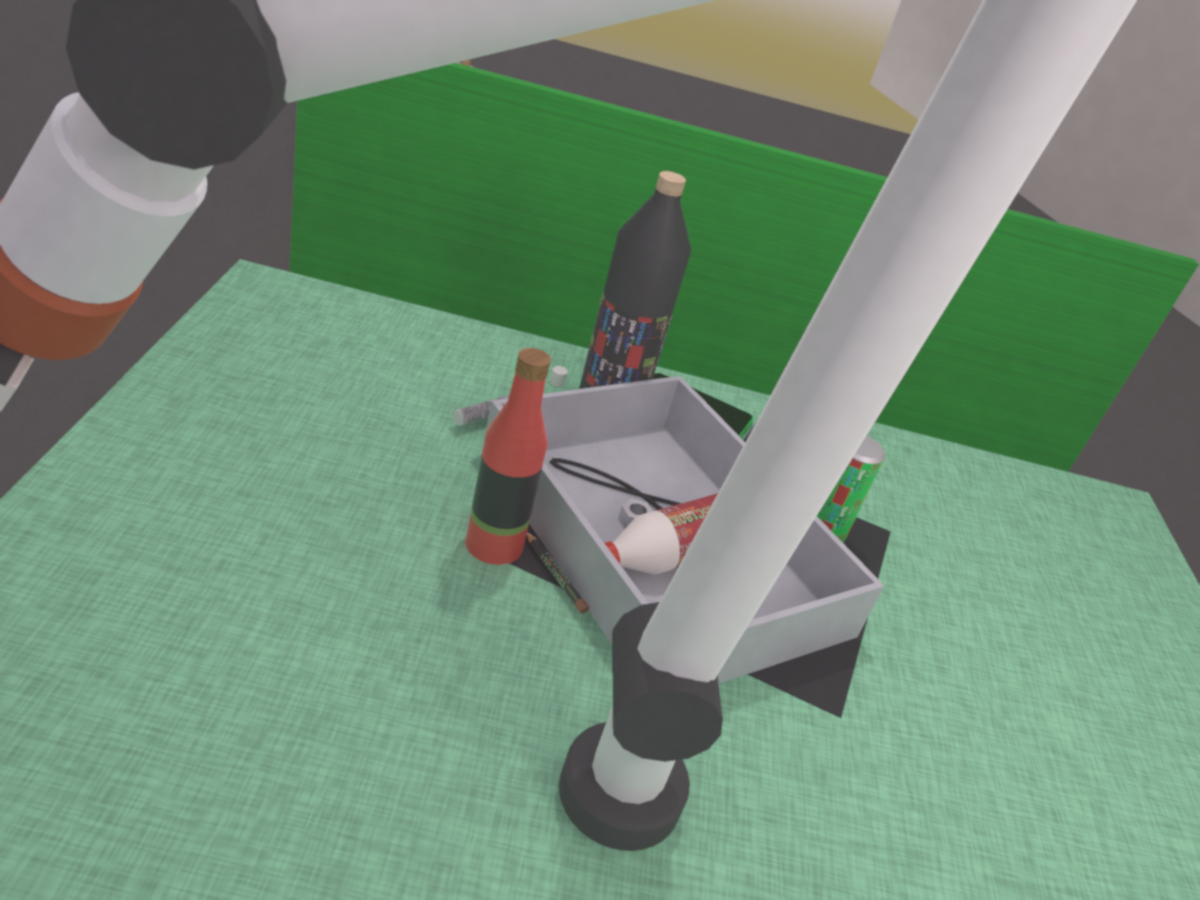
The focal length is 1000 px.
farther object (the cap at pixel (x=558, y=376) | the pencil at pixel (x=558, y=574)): The cap.
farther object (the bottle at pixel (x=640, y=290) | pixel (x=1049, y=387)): Pixel (x=1049, y=387).
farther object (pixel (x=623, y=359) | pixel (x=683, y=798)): Pixel (x=623, y=359).
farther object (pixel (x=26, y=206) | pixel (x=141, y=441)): Pixel (x=141, y=441).
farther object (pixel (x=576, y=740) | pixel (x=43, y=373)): Pixel (x=43, y=373).
